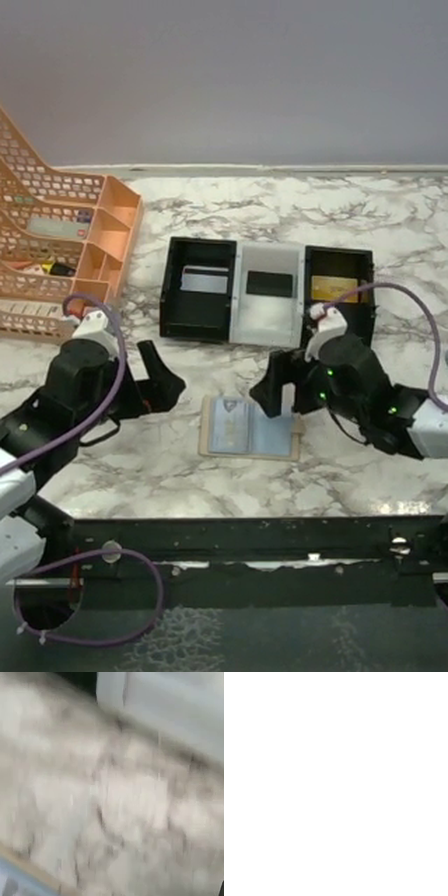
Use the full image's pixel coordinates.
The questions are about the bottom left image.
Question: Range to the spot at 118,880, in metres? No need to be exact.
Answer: 0.23

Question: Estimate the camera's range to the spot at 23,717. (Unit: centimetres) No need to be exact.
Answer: 27

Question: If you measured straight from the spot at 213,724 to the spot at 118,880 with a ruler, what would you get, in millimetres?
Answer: 93

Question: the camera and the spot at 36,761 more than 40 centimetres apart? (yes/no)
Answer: No.

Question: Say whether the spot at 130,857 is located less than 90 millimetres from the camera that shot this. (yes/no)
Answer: No.

